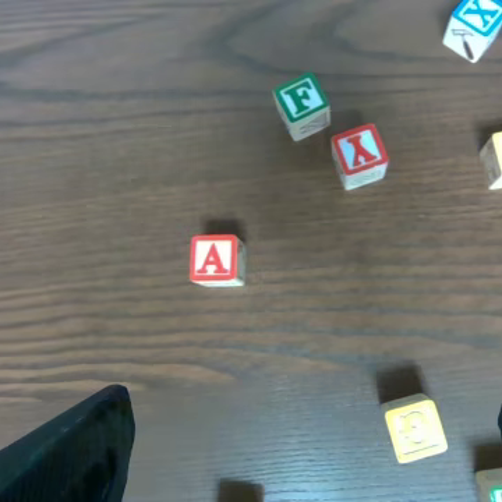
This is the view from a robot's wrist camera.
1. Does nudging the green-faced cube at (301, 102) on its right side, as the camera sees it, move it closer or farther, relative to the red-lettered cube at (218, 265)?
closer
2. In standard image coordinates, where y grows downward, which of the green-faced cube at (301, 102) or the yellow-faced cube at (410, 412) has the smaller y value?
the green-faced cube
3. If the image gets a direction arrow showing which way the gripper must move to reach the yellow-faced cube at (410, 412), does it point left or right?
right
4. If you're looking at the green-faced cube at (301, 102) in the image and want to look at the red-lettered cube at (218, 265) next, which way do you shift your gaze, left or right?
left
